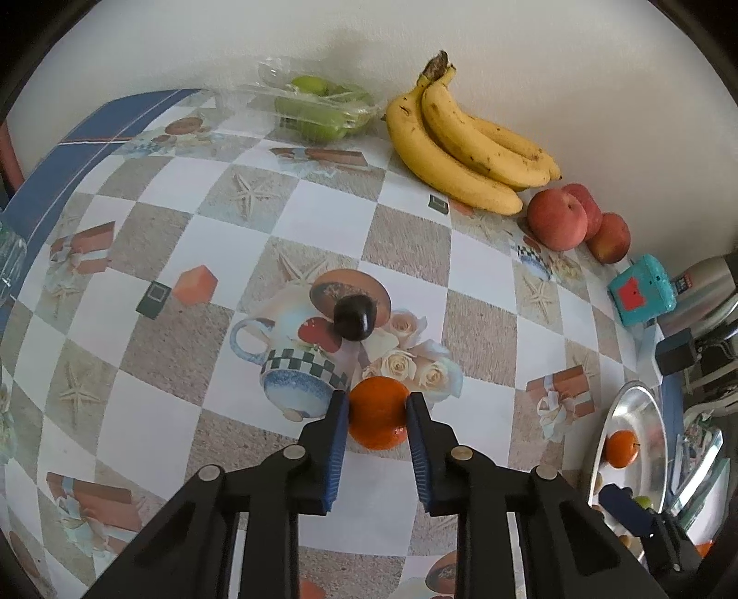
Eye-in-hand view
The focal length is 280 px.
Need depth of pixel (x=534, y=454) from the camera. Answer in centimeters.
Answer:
17.5 cm.
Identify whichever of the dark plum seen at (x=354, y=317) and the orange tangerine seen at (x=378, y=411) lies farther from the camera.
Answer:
The dark plum.
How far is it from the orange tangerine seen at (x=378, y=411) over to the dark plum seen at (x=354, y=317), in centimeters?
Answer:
5.7 cm.
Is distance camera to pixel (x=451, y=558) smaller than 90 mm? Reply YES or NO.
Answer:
NO.
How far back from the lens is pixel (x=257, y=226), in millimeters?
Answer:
183 mm.
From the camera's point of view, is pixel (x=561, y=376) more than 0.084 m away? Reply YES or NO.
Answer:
YES.
